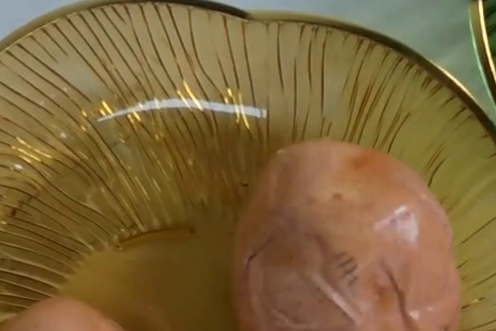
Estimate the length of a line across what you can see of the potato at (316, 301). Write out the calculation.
True size ≈ 5.9 cm
Endpoints: (236, 312), (459, 282)
Apparent size = √((459 - 236)² + (312 - 282)²) = 225 px
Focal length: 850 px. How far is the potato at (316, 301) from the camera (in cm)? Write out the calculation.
Depth = focal length × true size / apparent size = 850 × 5.9 / 225 = 22.3 cm
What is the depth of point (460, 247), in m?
0.272
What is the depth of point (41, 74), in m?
0.262
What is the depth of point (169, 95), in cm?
27.1
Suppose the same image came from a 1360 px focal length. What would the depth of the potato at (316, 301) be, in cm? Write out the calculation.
Depth = focal length × true size / apparent size = 1360 × 5.9 / 225 = 35.7 cm
